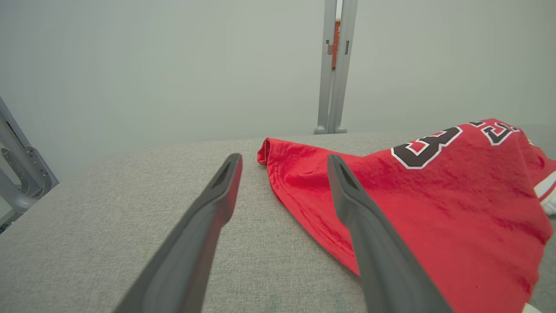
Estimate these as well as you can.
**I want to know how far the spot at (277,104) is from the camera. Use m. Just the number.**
0.674

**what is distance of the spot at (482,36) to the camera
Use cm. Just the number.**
58.3

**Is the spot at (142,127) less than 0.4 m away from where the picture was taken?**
No

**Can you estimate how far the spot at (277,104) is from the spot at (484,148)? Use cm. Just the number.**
52.7

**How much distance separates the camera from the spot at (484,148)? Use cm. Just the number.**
21.2

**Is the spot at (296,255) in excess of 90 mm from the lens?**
Yes

